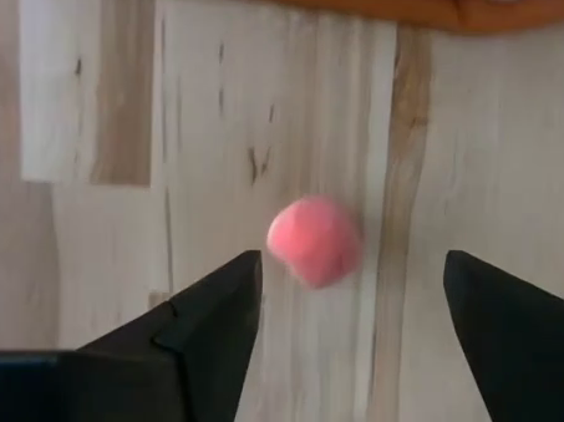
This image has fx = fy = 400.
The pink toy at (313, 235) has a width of 3 cm.
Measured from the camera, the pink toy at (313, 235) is 14 cm away.
